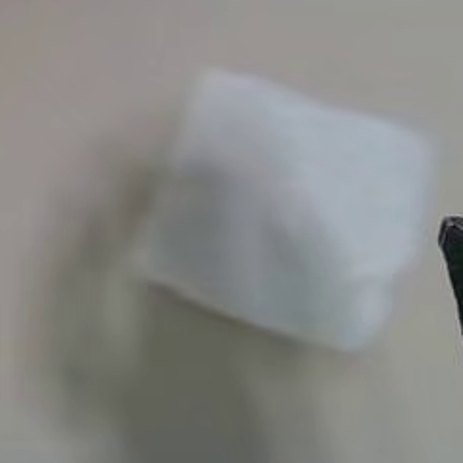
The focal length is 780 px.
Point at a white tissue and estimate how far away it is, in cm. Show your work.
Pixel: (289, 213)
Edge pixels: (169, 165), (414, 260)
Span in pixels = sqrt((414 - 169)^2 + (260 - 165)^2) = 263 px
Real span ≈ 10.1 cm
Distance from the camera = focal length * real span / span in pixels = 780 * 10.1 / 263 = 30.0 cm
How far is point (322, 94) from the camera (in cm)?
32.5
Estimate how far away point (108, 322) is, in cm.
30.0
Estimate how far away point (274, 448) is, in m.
0.283
